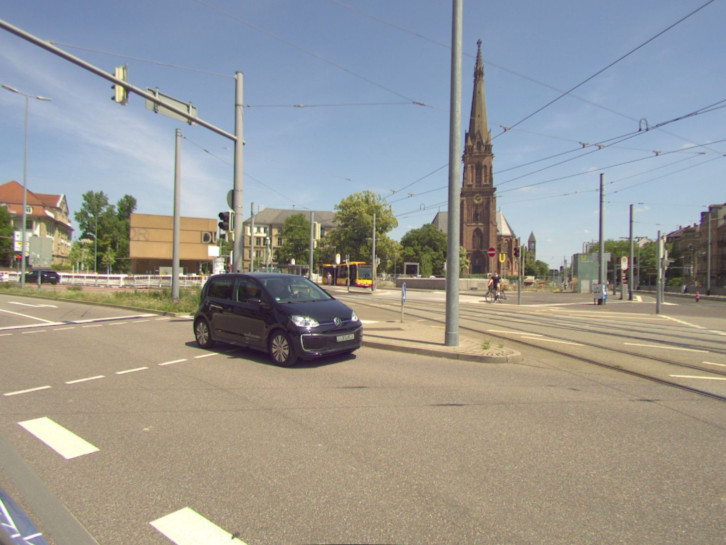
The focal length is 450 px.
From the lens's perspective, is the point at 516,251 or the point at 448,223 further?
the point at 516,251

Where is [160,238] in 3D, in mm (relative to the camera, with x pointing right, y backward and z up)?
(-22592, -50010, 3709)

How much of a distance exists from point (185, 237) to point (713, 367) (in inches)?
2011

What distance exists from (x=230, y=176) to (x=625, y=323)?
13.4 metres

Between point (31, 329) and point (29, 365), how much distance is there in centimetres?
511

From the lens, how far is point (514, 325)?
13393 millimetres

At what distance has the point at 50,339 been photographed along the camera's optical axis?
968cm

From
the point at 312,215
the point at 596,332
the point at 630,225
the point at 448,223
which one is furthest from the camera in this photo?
the point at 630,225

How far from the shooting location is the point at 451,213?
27.6ft

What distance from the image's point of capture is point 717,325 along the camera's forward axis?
1462cm

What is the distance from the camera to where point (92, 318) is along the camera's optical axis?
13909mm

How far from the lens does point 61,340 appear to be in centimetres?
963

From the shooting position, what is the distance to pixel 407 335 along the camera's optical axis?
381 inches

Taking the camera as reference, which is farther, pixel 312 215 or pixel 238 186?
pixel 312 215

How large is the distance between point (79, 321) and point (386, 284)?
59.8m

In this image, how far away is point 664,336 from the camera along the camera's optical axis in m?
11.3

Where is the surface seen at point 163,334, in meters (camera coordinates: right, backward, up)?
(-4.66, -10.52, -1.42)

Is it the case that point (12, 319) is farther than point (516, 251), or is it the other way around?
point (516, 251)

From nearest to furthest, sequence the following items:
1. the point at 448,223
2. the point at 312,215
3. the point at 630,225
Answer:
the point at 448,223 < the point at 312,215 < the point at 630,225

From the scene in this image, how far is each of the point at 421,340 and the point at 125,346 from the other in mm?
5913

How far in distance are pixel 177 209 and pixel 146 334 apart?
9296mm

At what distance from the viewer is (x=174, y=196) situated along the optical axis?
18558 millimetres

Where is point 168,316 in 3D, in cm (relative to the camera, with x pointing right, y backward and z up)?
(-625, -1441, -136)
